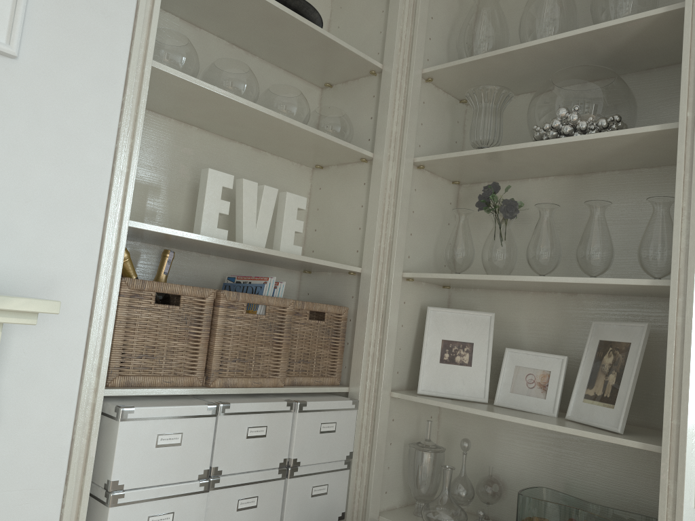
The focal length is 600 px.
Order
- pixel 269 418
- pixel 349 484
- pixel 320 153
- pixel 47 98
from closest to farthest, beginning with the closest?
pixel 47 98 → pixel 269 418 → pixel 349 484 → pixel 320 153

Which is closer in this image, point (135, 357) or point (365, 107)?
point (135, 357)

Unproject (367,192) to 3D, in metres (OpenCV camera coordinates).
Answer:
(0.07, -0.24, 2.14)

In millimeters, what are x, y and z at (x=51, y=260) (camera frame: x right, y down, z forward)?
(-635, -1, 1289)

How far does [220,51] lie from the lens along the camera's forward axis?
2.04 meters

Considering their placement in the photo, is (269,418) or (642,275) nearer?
(269,418)

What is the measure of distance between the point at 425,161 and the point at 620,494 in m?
1.22

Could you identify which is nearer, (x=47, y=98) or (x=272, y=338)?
(x=47, y=98)

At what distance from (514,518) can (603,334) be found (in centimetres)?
72

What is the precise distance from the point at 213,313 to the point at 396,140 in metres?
0.90

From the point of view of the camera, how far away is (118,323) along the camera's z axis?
147 cm

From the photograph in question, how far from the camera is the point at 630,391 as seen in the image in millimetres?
1603

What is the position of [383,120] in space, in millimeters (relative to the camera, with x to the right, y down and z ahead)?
(125, -491, 2110)

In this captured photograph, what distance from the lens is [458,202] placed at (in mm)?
2365

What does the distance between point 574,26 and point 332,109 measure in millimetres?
842

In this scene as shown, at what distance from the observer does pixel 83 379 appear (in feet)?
4.39

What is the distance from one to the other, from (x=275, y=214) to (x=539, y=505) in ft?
4.25

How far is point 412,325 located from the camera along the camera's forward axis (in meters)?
2.16

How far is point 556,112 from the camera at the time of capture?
1.79 metres

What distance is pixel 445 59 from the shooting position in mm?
2297

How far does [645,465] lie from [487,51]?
1442mm

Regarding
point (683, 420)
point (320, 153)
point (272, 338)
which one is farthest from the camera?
point (320, 153)

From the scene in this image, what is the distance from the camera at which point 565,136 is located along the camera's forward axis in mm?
1797
